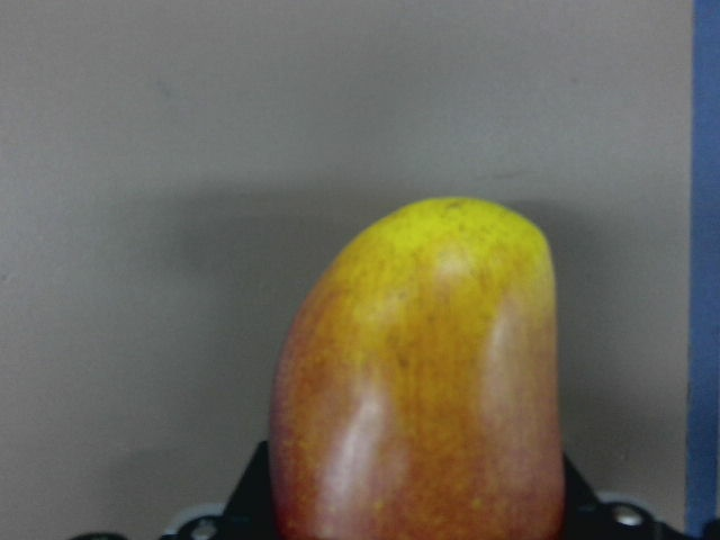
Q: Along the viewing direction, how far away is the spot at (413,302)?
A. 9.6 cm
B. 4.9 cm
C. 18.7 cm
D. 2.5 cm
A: A
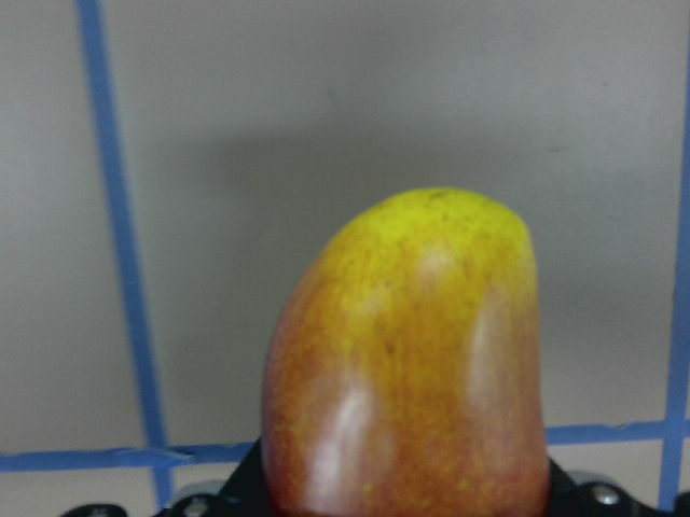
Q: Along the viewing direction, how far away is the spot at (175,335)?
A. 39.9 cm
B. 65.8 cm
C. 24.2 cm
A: C
